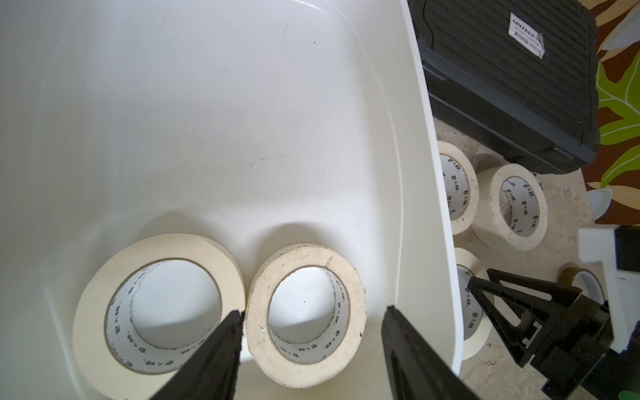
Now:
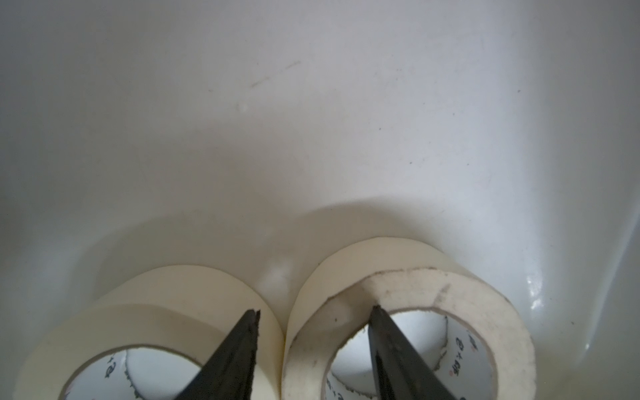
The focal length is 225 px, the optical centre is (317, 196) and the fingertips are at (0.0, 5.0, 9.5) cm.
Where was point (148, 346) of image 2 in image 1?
[180, 259]
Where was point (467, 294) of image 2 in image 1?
[339, 263]
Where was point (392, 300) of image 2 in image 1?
[308, 260]
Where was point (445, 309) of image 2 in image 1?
[330, 268]
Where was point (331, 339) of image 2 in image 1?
[279, 274]
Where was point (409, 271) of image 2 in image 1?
[316, 247]
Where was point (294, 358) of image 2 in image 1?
[258, 282]
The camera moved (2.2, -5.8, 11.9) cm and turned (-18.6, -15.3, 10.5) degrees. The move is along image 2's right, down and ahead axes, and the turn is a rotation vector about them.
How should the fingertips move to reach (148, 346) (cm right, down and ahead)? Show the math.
In image 1: (180, 259)
Lens distortion: small
Corrected for the turn = (180, 259) rotated by (18.6, 15.3, -10.5) degrees = (262, 197)
Parallax in y = 197 − 346 = -149 px
Pixels from centre = 197 − 196 = 1 px
Depth = (focal length × move down − pixels from centre × move ahead) / parallax = (225 × (-5.8) − 1 × 11.9) / (-149) = (-1305 − 11.9) / (-149) = -1316.9 / (-149) = 8.8 cm
Right of the camera ≈ -6.6 cm
Down from the camera ≈ 5.5 cm
Offset = (right, down, depth) − fingertips = (-6.6, 5.5, 8.8) − (0.0, 5.0, 9.5) = (-6.6, 0.5, -0.7) cm
Would closing now pinch that exact spot? no
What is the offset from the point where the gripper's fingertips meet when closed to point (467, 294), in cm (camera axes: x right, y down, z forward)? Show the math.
In image 1: (339, 263)
Lens distortion: small
Corrected for the turn = (339, 263) rotated by (18.6, 15.3, -10.5) degrees = (407, 179)
Parallax in y = 179 − 294 = -115 px
Pixels from centre = 179 − 196 = -17 px
Depth = (focal length × move down − pixels from centre × move ahead) / parallax = (225 × (-5.8) − (-17) × 11.9) / (-115) = (-1305 − (-202.3)) / (-115) = -1102.7 / (-115) = 9.6 cm
Right of the camera ≈ 6.4 cm
Down from the camera ≈ 3.9 cm
Offset = (right, down, depth) − fingertips = (6.4, 3.9, 9.6) − (0.0, 5.0, 9.5) = (6.4, -1.1, 0.1) cm
Would closing now pinch that exact spot? no
